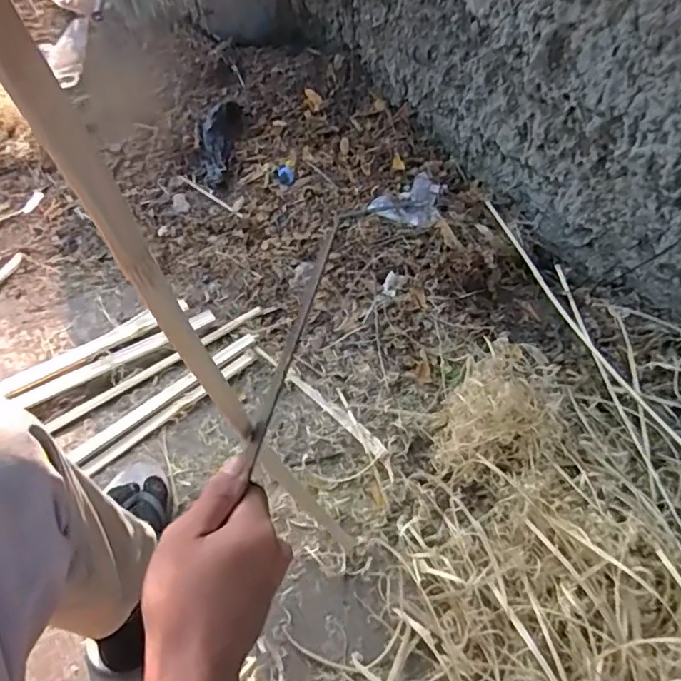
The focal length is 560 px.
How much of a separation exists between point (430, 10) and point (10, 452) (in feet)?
3.47

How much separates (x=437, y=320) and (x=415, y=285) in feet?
0.26

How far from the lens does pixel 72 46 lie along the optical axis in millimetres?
1520

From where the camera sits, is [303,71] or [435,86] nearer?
[435,86]

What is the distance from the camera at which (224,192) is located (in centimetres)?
116.8

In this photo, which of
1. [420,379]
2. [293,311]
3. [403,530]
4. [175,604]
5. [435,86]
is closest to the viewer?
[175,604]

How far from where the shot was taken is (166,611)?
306 mm

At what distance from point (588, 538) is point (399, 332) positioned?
0.42 meters

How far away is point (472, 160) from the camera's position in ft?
3.75

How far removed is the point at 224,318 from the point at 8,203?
1.875 feet

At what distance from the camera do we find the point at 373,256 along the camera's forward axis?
1.02m

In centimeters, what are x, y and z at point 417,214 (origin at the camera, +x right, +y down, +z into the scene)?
(14.5, -23.8, 106.2)

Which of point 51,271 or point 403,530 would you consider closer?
point 403,530

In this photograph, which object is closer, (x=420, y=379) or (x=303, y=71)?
(x=420, y=379)

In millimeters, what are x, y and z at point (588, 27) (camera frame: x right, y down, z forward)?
(367, -462, 830)

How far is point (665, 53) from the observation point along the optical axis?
2.525ft

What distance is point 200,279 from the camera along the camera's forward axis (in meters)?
1.07

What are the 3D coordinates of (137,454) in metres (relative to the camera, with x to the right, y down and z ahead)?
(-0.308, 0.173, 0.852)

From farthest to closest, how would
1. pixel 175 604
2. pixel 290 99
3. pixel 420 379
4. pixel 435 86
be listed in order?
pixel 290 99 > pixel 435 86 > pixel 420 379 > pixel 175 604

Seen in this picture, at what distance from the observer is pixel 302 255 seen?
104.7 centimetres

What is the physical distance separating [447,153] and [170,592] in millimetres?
1085

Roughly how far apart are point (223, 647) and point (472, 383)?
1.922 ft

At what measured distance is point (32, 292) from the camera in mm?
1046
